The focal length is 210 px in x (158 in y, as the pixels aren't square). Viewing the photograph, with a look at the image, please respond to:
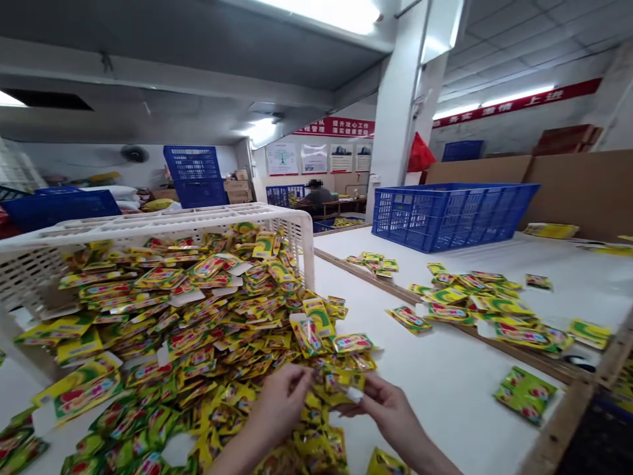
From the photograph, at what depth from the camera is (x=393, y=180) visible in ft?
6.433

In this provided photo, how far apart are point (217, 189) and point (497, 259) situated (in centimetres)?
248.7

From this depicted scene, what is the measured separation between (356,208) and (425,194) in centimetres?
372.3

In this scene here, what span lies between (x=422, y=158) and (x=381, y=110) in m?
0.612

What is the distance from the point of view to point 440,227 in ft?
3.726

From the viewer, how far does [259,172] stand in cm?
491.0

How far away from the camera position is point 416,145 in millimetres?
1792

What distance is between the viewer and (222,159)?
514.9 cm

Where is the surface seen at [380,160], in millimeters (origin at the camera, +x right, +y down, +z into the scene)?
(572, -925, 1954)

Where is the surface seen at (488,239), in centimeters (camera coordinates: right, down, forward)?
(103.4, 1.7, 139.7)

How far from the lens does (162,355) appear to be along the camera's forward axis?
44.9 cm

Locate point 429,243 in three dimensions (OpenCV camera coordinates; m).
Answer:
(0.593, 0.043, 1.187)

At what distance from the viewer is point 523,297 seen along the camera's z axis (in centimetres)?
82.0

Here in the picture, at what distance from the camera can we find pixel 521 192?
4.104 feet

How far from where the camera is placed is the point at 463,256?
1.131 m
